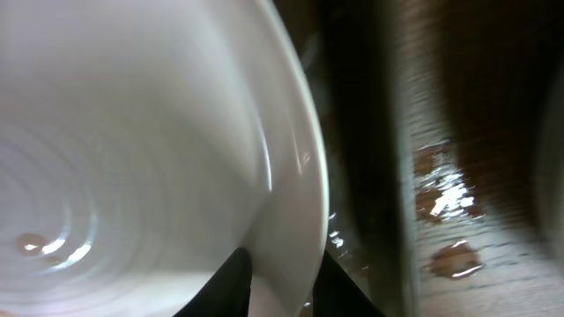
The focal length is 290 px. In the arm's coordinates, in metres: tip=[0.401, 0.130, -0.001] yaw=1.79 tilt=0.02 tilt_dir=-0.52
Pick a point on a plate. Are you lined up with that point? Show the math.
Plate: pixel (141, 158)
Going straight down, the gripper lands at: (279, 253)
Error right in the image: about -0.042 m
Error up in the image: about 0.034 m
Image right, in the arm's axes = (cos(yaw), sin(yaw)) = (cos(1.79), sin(1.79)) = (-0.217, 0.976)
Image up, in the arm's axes = (-sin(yaw), cos(yaw)) = (-0.976, -0.217)
Move = error right * image right + error up * image up = -0.042 * (-0.217, 0.976) + 0.034 * (-0.976, -0.217) = (-0.024, -0.048) m
Target = tip + move = (0.401, 0.130) + (-0.024, -0.048) = (0.377, 0.082) m
Length of the move = sqrt((-0.024)^2 + (-0.048)^2) = 0.054 m
Lined up (within 0.02 m)? 0.054 >= 0.02, so no
